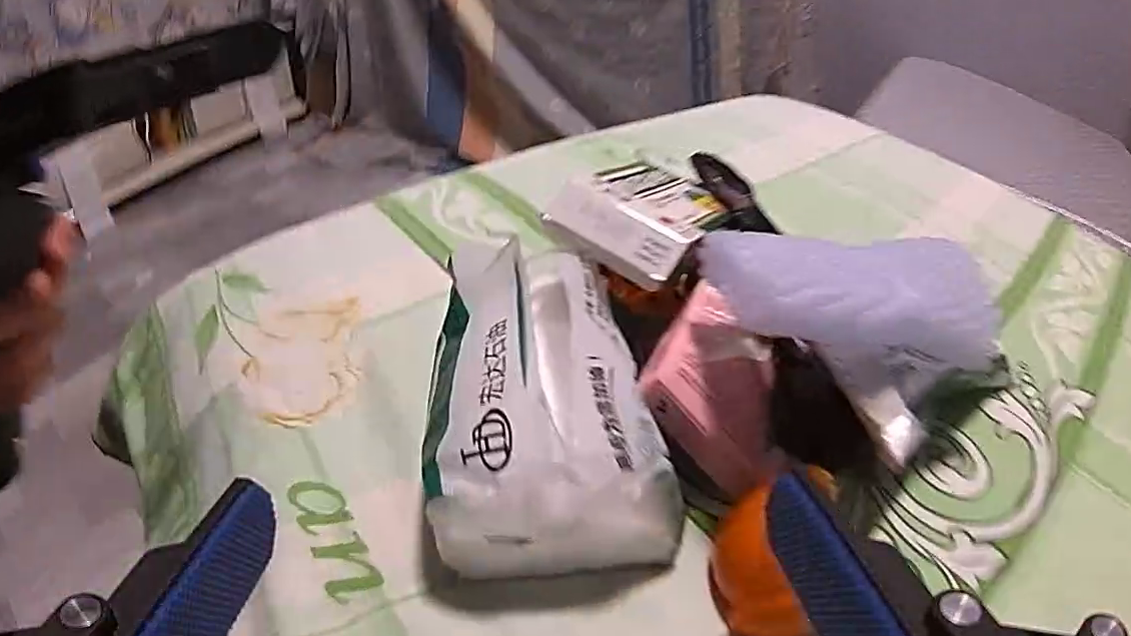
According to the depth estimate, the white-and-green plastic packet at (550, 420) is twenty-one centimetres from the camera.
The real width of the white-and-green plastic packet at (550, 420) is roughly eight centimetres.
